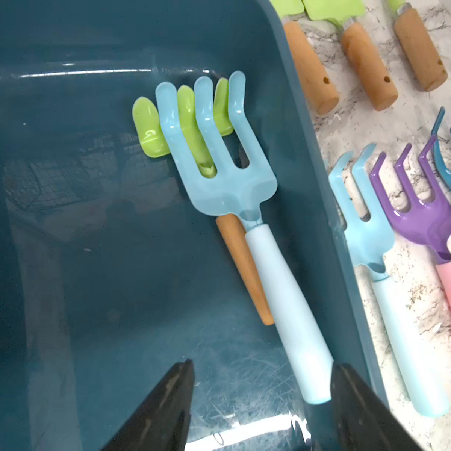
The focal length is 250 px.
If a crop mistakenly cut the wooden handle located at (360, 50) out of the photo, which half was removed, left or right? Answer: Right
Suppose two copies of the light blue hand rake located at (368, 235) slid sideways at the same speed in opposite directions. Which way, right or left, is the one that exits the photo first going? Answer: Right
